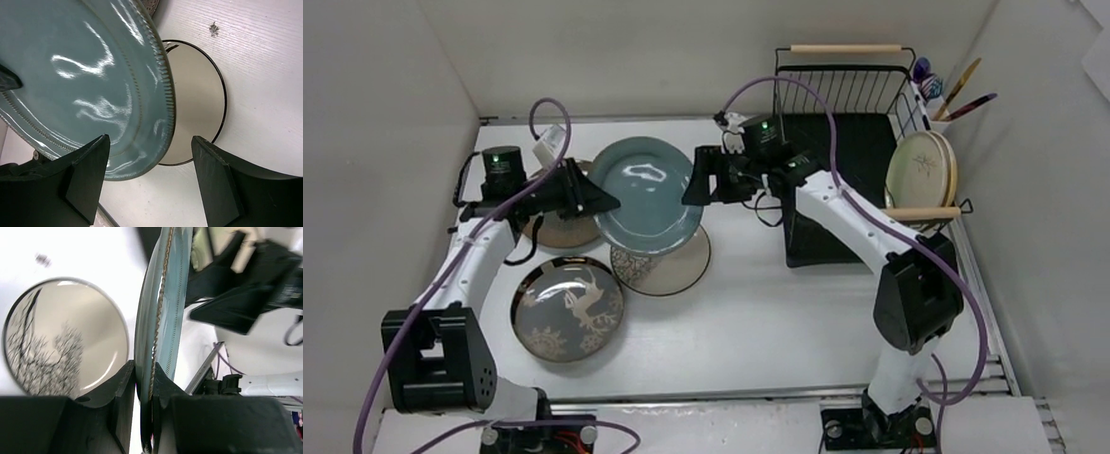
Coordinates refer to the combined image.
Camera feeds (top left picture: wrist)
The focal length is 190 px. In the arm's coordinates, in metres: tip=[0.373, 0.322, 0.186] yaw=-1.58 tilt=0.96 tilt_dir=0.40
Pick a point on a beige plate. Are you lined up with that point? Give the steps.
Beige plate: pixel (198, 104)
Going straight down, the gripper lands at: (149, 138)
Offset right in the picture ~ -0.008 m (measured parallel to the ground, though from here the point appears right of the landing spot)
Offset up in the picture ~ 0.033 m
Picture right, in the arm's axes = (cos(yaw), sin(yaw)) = (cos(-1.58), sin(-1.58)) = (-0.009, -1.000)
Picture up, in the arm's axes = (-sin(yaw), cos(yaw)) = (1.000, -0.009)
Move = offset right * picture right + offset up * picture up = -0.008 * (-0.009, -1.000) + 0.033 * (1.000, -0.009) = (0.033, 0.008) m
Target = tip + move = (0.373, 0.322) + (0.033, 0.008) = (0.406, 0.330) m
Distance to move = sqrt(0.033**2 + 0.008**2) = 0.034 m
Lined up (within 0.02 m)? 0.034 >= 0.02, so no
